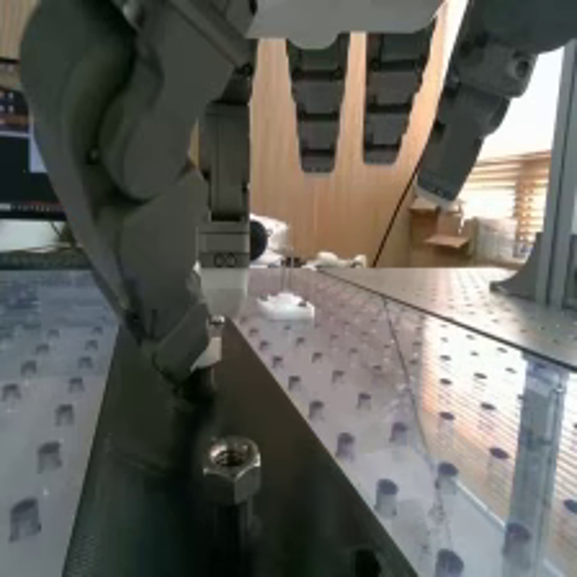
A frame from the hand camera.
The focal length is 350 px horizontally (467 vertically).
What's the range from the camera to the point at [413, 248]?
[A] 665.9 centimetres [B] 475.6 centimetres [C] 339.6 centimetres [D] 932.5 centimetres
C
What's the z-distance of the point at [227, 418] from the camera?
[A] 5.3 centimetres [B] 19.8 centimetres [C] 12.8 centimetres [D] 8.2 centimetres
C
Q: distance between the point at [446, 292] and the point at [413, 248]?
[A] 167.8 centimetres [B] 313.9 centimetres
B
